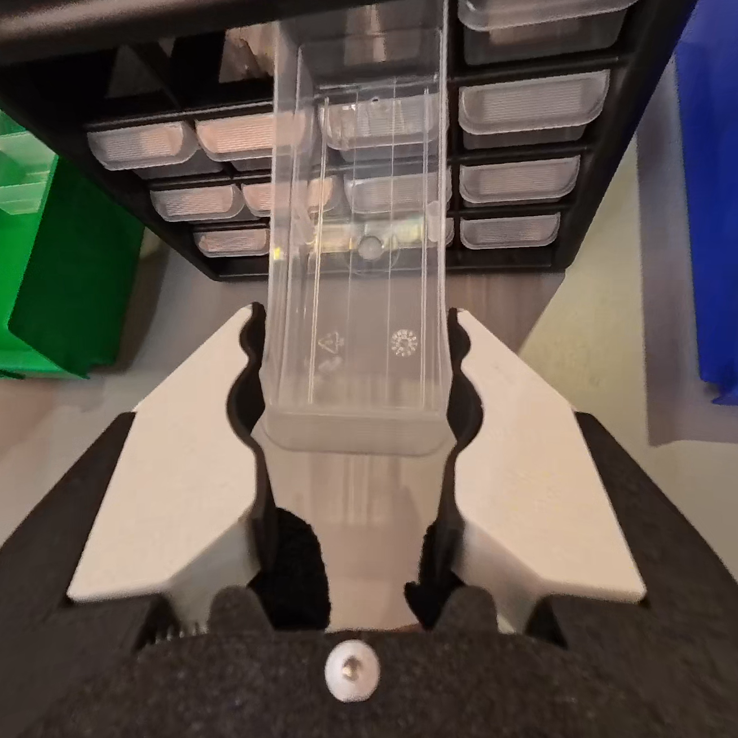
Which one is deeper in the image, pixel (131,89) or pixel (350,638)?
pixel (131,89)

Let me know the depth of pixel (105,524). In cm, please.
6.9

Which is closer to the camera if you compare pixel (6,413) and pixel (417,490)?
pixel (417,490)

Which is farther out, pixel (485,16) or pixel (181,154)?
pixel (181,154)

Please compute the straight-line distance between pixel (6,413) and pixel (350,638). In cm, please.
43.9

